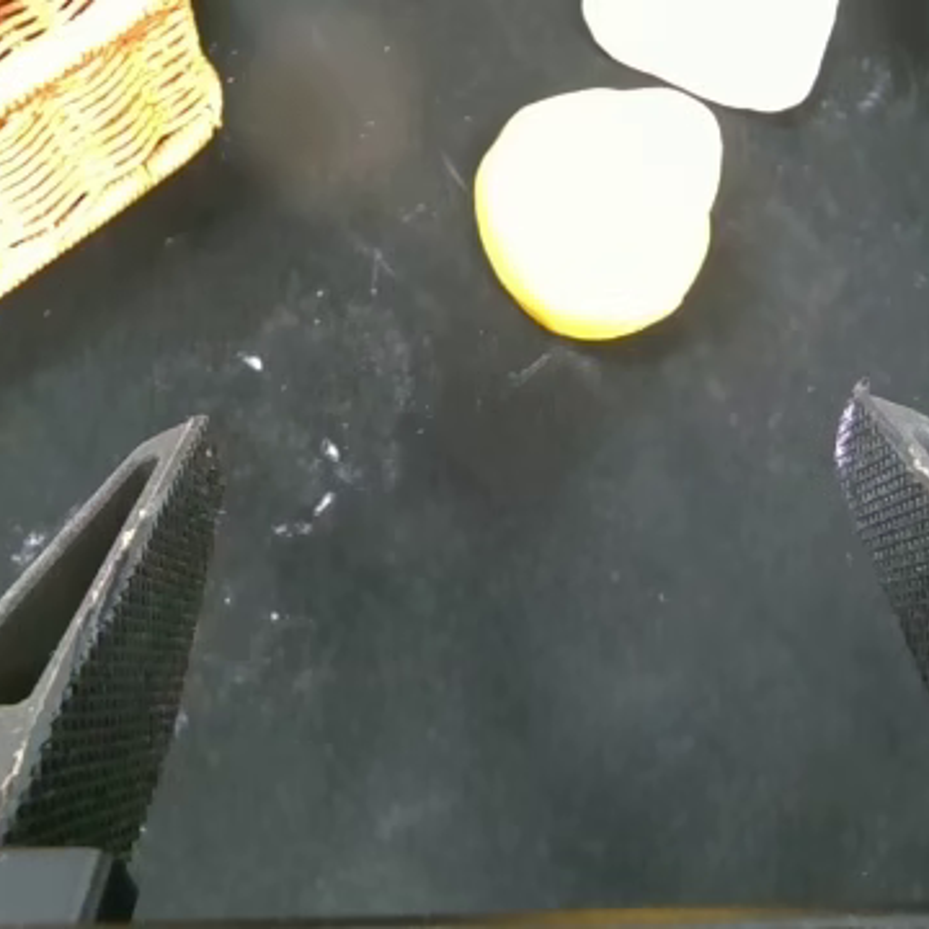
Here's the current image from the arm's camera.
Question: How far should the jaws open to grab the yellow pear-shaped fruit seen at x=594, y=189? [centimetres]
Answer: 6.8 cm

